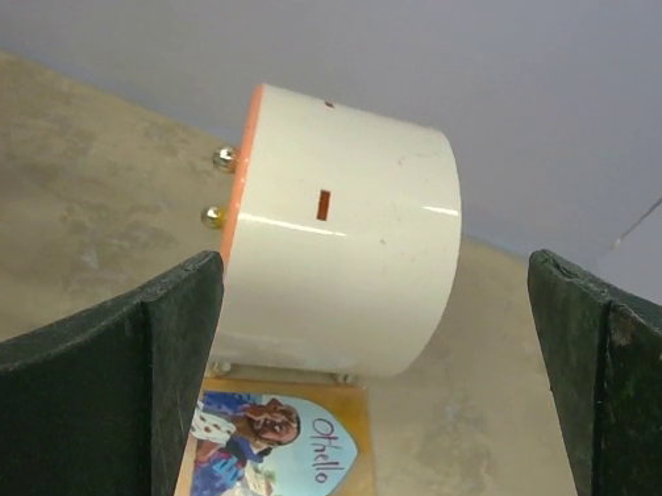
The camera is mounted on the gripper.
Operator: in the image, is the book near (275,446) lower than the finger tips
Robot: yes
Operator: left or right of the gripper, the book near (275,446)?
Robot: left
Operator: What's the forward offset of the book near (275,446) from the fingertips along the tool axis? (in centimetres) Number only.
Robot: 4.2
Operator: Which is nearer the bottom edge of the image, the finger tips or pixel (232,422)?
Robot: pixel (232,422)
